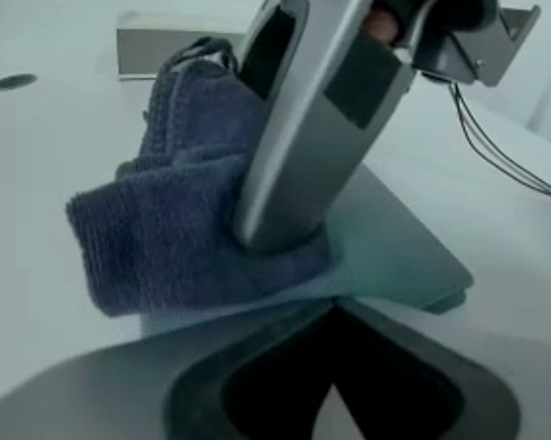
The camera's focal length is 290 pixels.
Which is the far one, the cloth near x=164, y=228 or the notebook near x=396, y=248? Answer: The notebook
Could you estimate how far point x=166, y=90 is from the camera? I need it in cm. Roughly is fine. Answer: 12 centimeters
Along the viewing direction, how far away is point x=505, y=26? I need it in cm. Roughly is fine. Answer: 10 centimeters
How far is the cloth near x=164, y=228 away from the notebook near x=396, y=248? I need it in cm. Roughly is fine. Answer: 10 centimeters
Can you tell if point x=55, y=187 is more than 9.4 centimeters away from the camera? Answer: Yes
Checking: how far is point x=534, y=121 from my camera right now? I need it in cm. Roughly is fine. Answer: 99 centimeters
